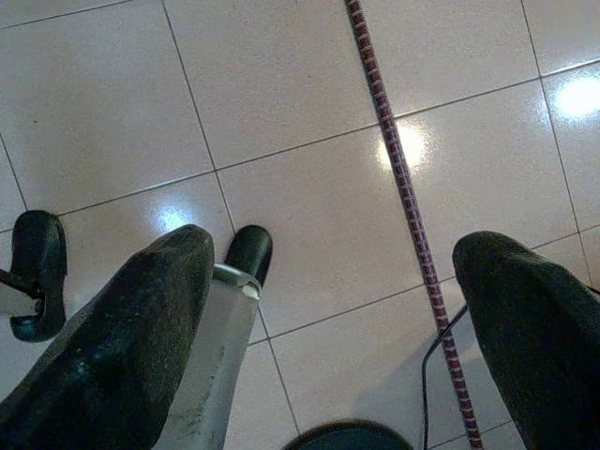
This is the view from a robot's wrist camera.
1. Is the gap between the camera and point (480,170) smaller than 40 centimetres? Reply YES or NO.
NO
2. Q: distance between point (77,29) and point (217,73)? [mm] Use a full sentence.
The estimated distance from point (217,73) to point (77,29) is 224 millimetres.
